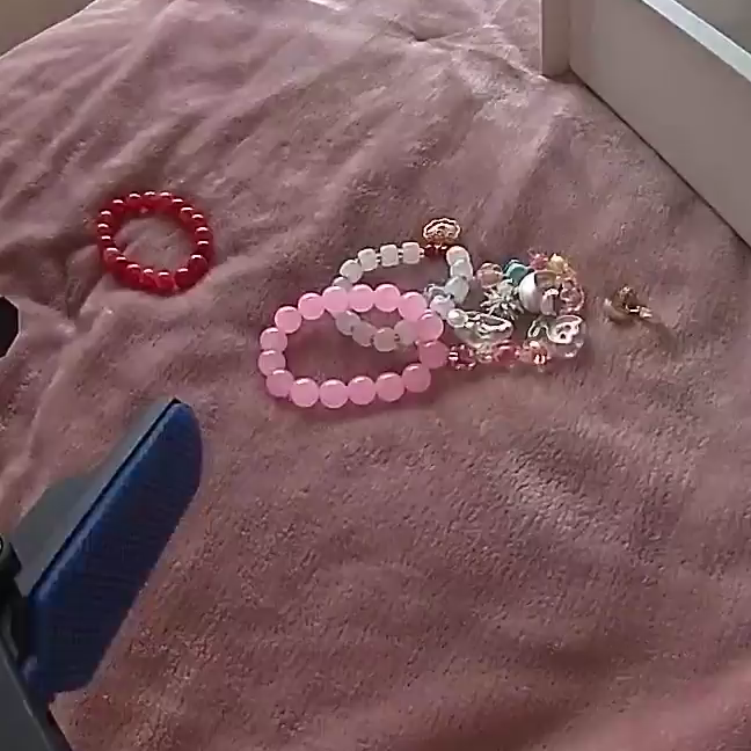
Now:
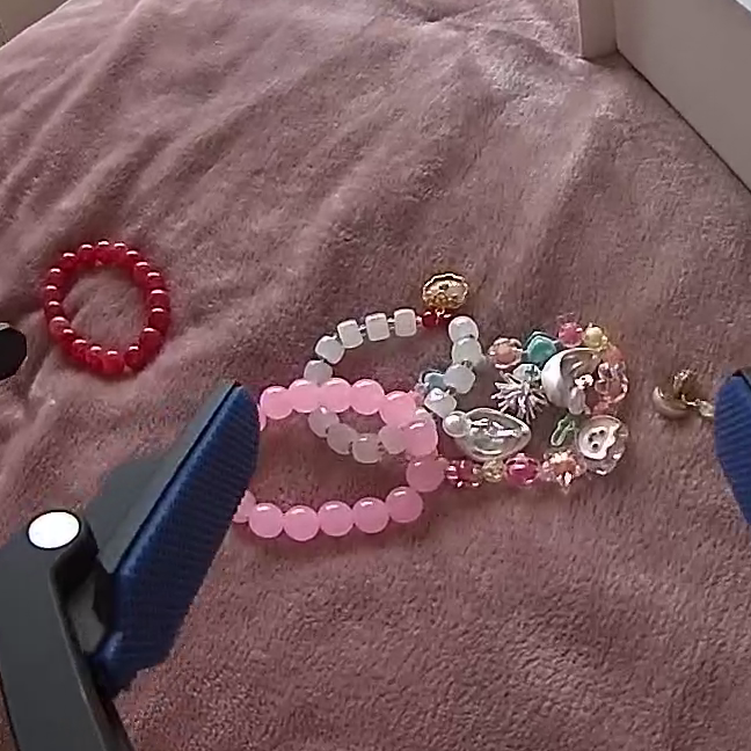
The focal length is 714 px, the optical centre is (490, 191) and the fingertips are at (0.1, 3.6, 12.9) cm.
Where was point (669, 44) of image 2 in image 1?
[615, 63]
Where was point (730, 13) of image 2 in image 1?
[673, 35]
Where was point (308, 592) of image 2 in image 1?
[341, 444]
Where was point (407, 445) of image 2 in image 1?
[419, 333]
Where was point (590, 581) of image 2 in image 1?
[564, 427]
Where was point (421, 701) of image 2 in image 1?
[438, 520]
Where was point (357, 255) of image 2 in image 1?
[371, 204]
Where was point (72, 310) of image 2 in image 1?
[123, 243]
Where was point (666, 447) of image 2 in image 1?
[616, 340]
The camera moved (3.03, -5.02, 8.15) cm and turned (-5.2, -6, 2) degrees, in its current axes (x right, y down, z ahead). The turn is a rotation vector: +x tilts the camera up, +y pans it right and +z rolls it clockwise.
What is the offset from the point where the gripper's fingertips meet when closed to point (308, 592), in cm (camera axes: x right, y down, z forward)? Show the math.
In image 1: (341, 444)
Lens distortion: too large to triangulate
Depth by eye ≈ 19.4 cm
Right of the camera ≈ -5.7 cm
Down from the camera ≈ 12.7 cm
From the fingertips = (right, down, depth) - fingertips = (-5.7, 12.7, 19.4) - (0.1, 3.6, 12.9) = (-5.8, 9.1, 6.5) cm
Between the fingers? no
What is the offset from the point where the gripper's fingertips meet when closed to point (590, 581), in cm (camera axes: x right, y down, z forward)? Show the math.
In image 1: (564, 427)
Lens distortion: too large to triangulate
Depth by eye ≈ 19.1 cm
Right of the camera ≈ 3.0 cm
Down from the camera ≈ 11.8 cm
From the fingertips = (right, down, depth) - fingertips = (3.0, 11.8, 19.1) - (0.1, 3.6, 12.9) = (2.9, 8.2, 6.2) cm
Between the fingers? no
